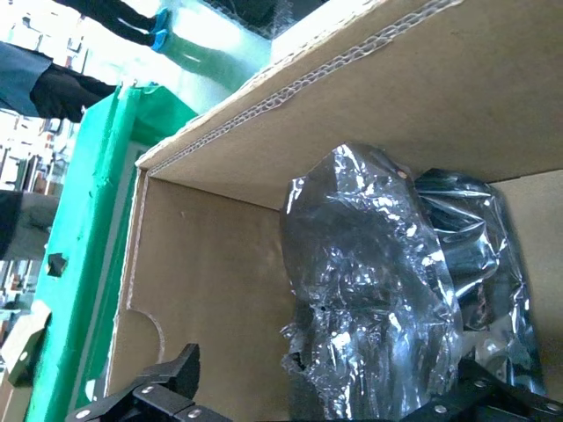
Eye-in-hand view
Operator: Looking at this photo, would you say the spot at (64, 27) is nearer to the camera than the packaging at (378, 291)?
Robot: nope
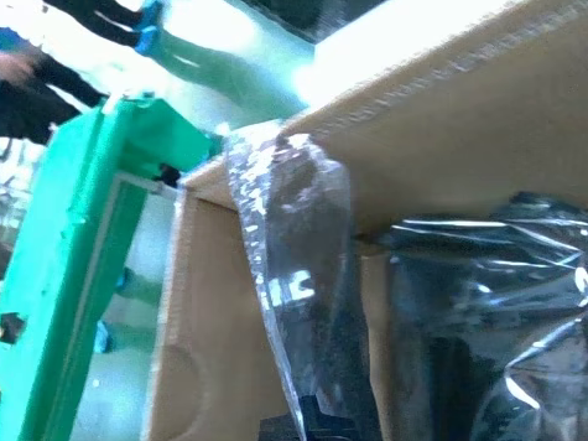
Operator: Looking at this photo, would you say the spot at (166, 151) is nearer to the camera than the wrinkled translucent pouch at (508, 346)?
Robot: nope
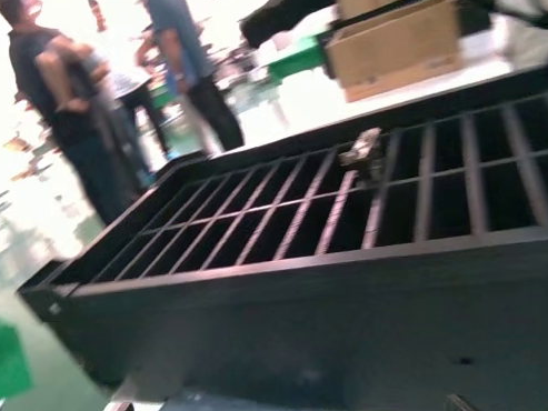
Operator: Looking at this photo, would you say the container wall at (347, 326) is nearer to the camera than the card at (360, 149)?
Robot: yep
